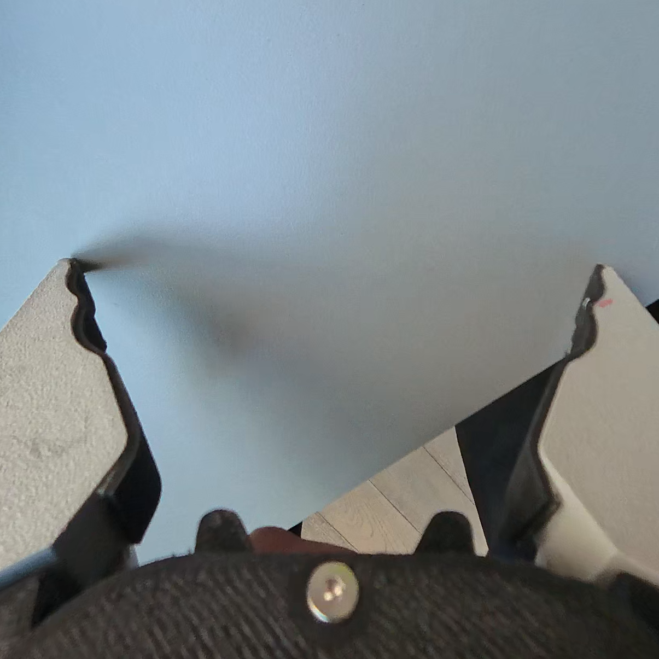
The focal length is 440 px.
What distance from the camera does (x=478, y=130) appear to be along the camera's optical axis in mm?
119

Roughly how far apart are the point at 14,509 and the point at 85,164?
0.324ft

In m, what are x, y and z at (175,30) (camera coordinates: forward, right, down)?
(0.110, -0.041, -0.081)

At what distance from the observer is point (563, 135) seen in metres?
0.119

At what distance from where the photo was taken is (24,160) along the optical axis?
12.5cm

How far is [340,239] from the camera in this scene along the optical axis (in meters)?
0.134

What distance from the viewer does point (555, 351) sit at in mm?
148

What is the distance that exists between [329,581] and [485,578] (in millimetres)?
18

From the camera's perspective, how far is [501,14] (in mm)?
107

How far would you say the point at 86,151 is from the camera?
0.124 metres

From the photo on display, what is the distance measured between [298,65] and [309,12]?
0.013 metres

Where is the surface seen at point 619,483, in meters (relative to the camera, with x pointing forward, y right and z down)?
(0.067, 0.043, 0.022)

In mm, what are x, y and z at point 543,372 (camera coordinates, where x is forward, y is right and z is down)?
(157, 76, 13)

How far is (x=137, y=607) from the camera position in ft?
0.172

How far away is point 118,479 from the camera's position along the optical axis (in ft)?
0.226
